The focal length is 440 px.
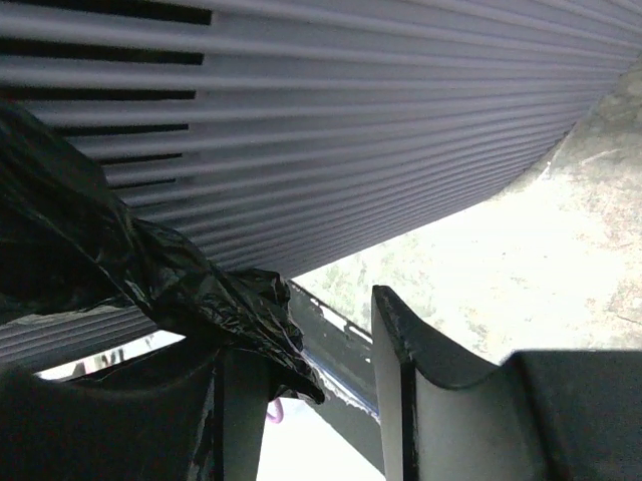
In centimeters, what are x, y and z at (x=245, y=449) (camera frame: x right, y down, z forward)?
(-1.7, 4.8, 10.1)

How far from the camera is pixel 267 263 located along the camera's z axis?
142mm

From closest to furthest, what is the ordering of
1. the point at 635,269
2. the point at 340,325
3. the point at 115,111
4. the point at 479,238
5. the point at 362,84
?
the point at 115,111 → the point at 362,84 → the point at 635,269 → the point at 479,238 → the point at 340,325

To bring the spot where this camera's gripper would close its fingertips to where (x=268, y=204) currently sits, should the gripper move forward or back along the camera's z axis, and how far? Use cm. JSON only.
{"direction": "back", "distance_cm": 3.7}

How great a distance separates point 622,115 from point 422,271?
14.8 cm

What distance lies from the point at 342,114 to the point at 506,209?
173mm

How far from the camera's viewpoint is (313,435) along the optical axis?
444 millimetres

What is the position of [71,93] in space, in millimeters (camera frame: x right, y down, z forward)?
(-35, -21, 63)

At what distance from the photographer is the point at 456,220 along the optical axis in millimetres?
267

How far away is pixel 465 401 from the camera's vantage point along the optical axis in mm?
42

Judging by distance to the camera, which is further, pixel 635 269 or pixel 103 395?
pixel 635 269

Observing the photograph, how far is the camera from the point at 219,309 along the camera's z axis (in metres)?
0.092

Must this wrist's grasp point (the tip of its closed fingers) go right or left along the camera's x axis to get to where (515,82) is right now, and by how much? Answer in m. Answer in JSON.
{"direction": "right", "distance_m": 0.058}

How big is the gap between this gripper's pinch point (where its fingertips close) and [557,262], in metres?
0.144

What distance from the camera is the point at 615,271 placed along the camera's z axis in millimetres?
202

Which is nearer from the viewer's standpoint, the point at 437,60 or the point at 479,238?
the point at 437,60

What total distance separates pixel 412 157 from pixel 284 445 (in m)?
0.454

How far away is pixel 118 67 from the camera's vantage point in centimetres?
6.2

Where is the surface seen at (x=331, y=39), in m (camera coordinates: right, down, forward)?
(0.002, -0.037, 0.080)

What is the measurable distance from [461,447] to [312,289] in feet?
1.157

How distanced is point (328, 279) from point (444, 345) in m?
0.292

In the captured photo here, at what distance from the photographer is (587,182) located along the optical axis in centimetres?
20.4

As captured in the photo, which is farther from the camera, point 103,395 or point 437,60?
point 437,60

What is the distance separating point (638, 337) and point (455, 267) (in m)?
0.104

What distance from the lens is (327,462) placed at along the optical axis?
17.11 inches

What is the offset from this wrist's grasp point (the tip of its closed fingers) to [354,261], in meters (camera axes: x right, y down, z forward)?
(0.025, -0.002, 0.198)

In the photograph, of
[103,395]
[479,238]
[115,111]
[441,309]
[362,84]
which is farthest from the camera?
[441,309]
